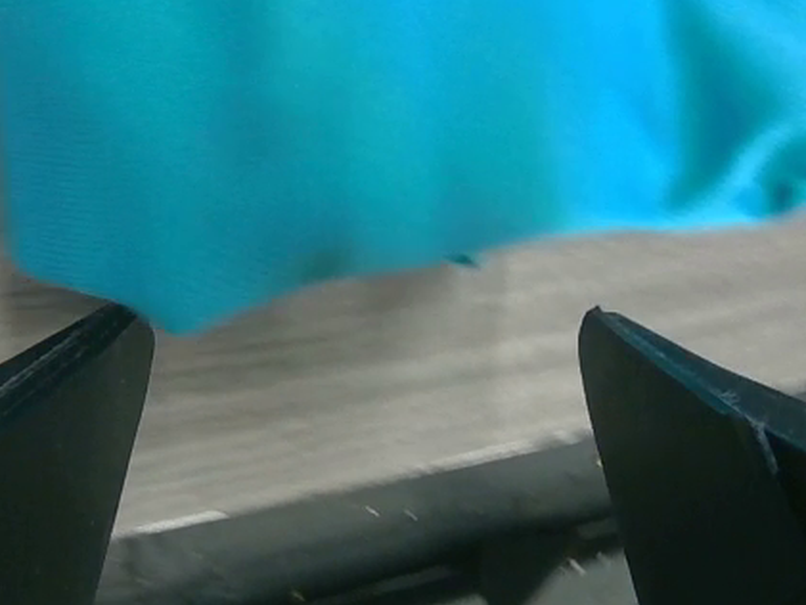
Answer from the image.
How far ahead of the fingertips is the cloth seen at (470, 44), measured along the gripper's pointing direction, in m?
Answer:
0.027
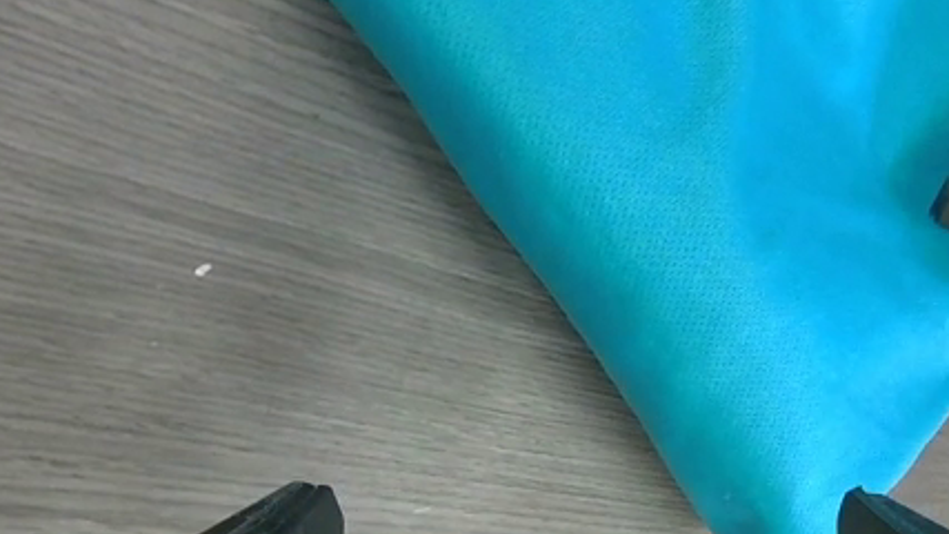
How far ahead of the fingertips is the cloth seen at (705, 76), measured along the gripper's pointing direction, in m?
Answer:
0.106
